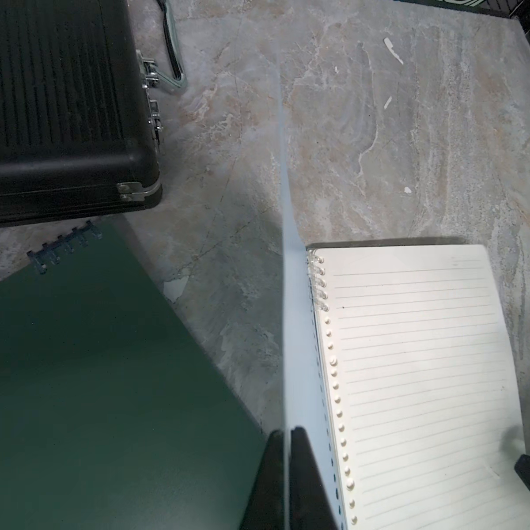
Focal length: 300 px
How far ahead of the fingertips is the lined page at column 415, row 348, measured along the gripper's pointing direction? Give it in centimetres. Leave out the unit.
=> 14.1
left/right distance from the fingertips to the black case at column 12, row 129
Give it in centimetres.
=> 15.0 to the left
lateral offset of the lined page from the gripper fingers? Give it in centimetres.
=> 11.2 to the right
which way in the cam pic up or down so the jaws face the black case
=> up
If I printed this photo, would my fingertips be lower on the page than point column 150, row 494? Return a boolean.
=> false
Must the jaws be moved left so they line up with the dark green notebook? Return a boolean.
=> true
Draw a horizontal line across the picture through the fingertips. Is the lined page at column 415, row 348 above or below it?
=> above
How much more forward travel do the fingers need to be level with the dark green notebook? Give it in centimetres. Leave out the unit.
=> 6.3
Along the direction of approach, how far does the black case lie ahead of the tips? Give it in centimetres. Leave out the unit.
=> 11.3
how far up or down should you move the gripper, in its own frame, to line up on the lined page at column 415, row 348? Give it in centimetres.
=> 8.9 down
